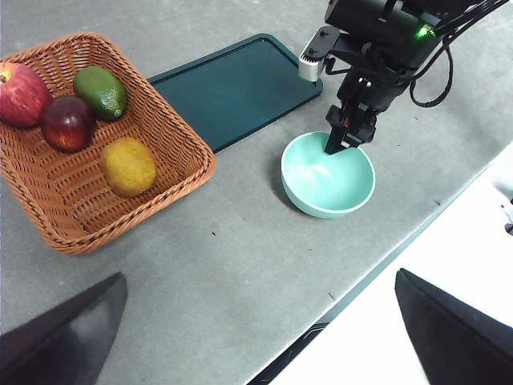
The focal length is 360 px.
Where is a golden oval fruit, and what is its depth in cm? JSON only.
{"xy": [128, 166], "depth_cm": 41.2}
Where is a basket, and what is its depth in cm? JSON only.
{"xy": [49, 216], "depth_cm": 37.0}
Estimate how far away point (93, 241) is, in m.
0.36
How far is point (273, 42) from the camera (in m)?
0.64
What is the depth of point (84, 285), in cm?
39.4
